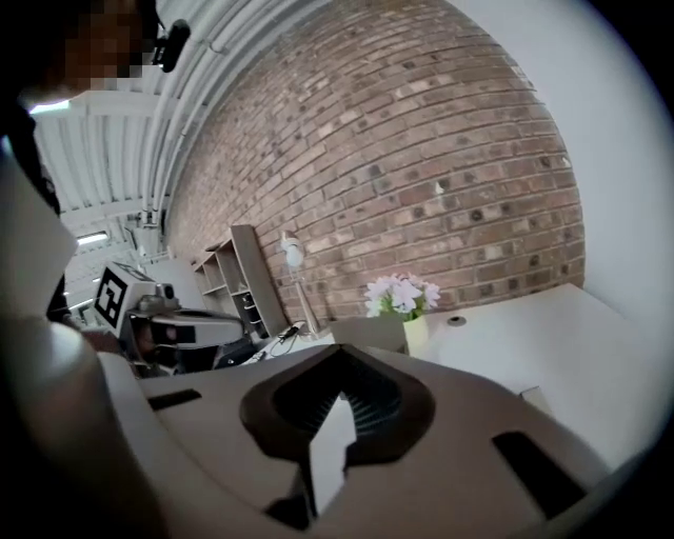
How far is the surface at (473, 354) from where the picture was taken?

28.3 centimetres

how far the surface at (410, 286) from the surface at (481, 232)

30.0 centimetres

Quick check: how far is the surface at (221, 306) from the surface at (473, 354)?

170.0 centimetres

